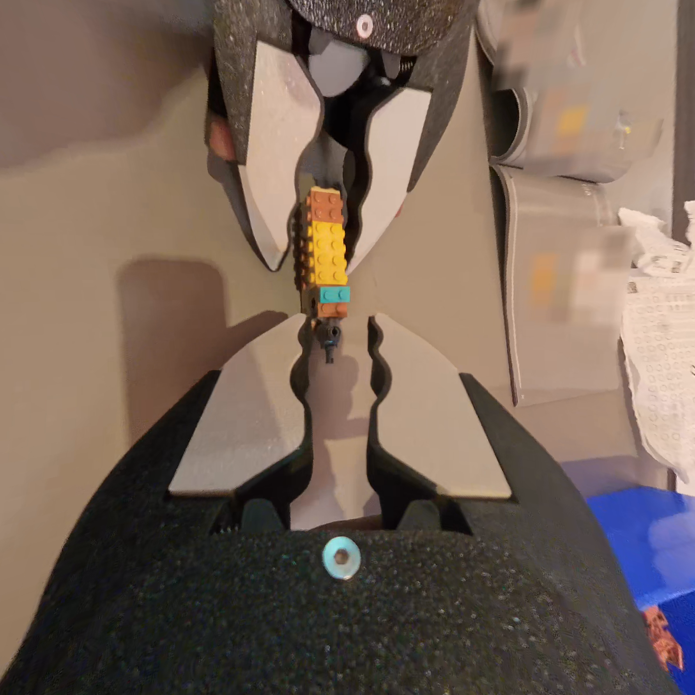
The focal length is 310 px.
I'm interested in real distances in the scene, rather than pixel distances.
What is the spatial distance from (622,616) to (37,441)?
0.649ft

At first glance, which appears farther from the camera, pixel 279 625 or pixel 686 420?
pixel 686 420

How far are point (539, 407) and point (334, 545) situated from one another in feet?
0.83

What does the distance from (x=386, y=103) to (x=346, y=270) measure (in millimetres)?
80

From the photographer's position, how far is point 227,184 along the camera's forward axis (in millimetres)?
172

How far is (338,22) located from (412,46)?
0.03 meters

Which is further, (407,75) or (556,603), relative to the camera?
(407,75)

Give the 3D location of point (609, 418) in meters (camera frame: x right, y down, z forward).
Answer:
(0.230, 0.062, 0.286)

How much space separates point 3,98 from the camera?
0.14 metres

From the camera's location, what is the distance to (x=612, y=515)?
220 millimetres

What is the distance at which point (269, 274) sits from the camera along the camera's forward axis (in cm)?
17.9

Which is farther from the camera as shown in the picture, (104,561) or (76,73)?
(76,73)

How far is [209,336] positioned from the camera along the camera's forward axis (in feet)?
0.54

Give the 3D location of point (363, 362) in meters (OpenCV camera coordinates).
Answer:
(0.009, 0.008, 0.198)

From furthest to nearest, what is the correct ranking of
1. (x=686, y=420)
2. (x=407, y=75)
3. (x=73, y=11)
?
(x=686, y=420)
(x=73, y=11)
(x=407, y=75)

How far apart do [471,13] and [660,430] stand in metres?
0.35

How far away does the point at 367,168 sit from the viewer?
144 millimetres

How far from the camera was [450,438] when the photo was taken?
0.248 ft

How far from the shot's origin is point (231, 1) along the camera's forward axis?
97 mm

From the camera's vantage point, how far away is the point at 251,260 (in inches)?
6.91

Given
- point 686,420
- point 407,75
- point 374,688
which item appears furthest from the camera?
point 686,420

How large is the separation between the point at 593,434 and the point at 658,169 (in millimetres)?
299

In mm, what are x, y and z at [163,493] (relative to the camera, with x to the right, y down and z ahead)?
(-37, 28, 62)
